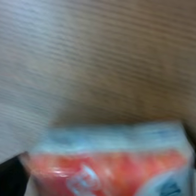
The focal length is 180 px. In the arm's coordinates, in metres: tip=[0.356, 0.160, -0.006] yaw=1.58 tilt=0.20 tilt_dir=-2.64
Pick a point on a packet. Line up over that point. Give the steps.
Packet: pixel (109, 164)
Going straight down, the gripper lands at: (115, 162)
Error right in the picture ≈ -0.001 m
Error up in the picture ≈ 0.012 m
Picture right, in the arm's axes = (cos(yaw), sin(yaw)) = (cos(1.58), sin(1.58)) = (-0.009, 1.000)
Picture up, in the arm's axes = (-sin(yaw), cos(yaw)) = (-1.000, -0.009)
Move = error right * picture right + error up * picture up = -0.001 * (-0.009, 1.000) + 0.012 * (-1.000, -0.009) = (-0.012, -0.001) m
Goal = tip + move = (0.356, 0.160) + (-0.012, -0.001) = (0.344, 0.159) m
Distance to move = sqrt((-0.012)^2 + (-0.001)^2) = 0.012 m
Already lined up (within 0.02 m)? 0.012 < 0.02, so yes
